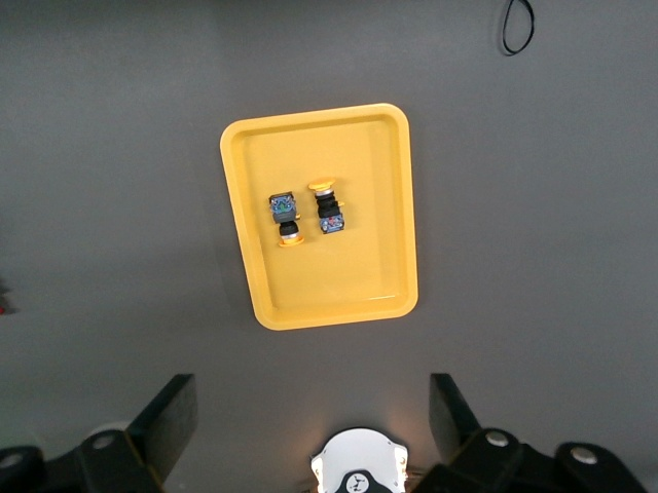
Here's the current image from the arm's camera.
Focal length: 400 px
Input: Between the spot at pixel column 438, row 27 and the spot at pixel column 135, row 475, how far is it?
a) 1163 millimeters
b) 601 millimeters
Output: b
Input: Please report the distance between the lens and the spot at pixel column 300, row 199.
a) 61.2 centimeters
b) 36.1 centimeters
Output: a
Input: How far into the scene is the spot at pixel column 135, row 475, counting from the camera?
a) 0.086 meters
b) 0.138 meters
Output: a
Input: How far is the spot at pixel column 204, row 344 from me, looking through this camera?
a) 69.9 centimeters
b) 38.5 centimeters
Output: a
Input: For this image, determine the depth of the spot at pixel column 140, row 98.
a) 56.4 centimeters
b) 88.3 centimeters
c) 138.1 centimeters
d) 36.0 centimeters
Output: a
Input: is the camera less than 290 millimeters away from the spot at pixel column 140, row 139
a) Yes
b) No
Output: b
